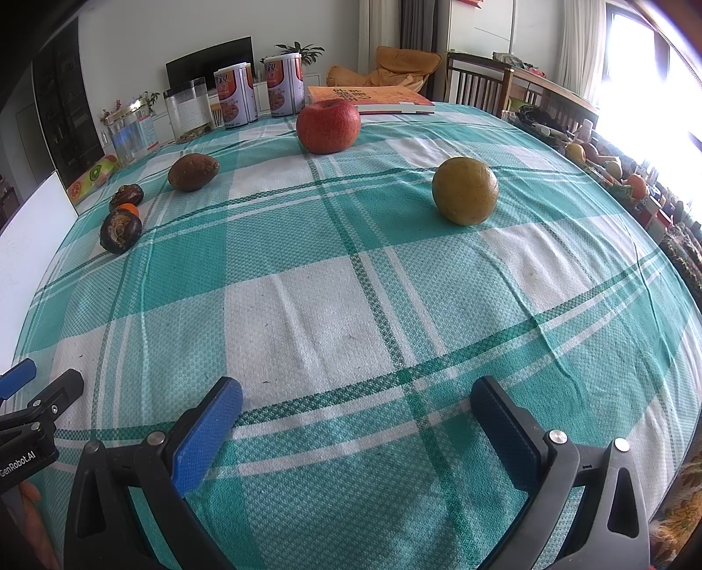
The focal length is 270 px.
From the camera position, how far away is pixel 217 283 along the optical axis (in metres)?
0.148

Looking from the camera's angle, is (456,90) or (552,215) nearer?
(552,215)

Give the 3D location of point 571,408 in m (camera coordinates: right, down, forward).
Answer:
(0.110, 0.054, 0.096)

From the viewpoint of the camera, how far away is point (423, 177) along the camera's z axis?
0.722ft

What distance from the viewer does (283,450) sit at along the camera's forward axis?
94 millimetres

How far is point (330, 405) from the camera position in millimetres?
106

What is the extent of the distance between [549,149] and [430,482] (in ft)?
1.733

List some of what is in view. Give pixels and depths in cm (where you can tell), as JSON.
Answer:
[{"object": "dark fruits", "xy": [120, 229]}, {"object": "apple", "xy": [328, 125], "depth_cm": 22.1}]

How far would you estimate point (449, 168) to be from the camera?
0.512 ft

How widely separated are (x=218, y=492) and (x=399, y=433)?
80mm

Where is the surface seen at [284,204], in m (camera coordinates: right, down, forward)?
(-0.055, -0.075, 0.196)

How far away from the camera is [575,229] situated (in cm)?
18.6

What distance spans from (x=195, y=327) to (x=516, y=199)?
273 mm

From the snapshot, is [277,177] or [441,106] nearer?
[277,177]

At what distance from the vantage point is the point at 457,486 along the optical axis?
8.3 cm

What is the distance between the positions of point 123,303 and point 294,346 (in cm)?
13.6

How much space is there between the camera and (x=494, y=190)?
0.152m

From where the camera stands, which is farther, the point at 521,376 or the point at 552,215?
the point at 552,215
